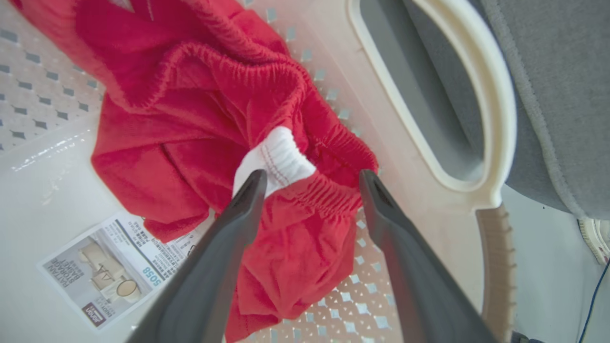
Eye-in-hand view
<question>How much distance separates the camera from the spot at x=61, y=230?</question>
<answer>~0.129 m</answer>
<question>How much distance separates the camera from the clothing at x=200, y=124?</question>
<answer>~0.131 m</answer>
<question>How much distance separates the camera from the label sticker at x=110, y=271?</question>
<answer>~0.138 m</answer>
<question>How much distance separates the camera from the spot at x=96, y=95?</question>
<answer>~0.126 m</answer>
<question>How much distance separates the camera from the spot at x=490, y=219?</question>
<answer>~0.093 m</answer>
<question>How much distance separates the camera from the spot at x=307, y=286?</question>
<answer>~0.106 m</answer>
